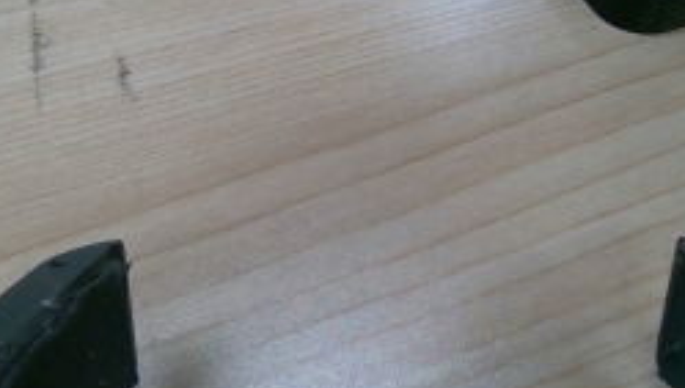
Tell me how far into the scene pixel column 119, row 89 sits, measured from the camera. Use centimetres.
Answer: About 14.6 centimetres.
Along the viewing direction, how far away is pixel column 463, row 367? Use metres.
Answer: Maybe 0.107 metres.
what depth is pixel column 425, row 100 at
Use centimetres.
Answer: Estimated at 14.1 centimetres.
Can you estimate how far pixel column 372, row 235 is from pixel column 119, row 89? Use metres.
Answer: They're about 0.073 metres apart.
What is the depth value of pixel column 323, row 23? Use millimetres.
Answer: The camera is 156 millimetres from pixel column 323, row 23.
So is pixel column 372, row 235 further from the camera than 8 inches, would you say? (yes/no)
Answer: No
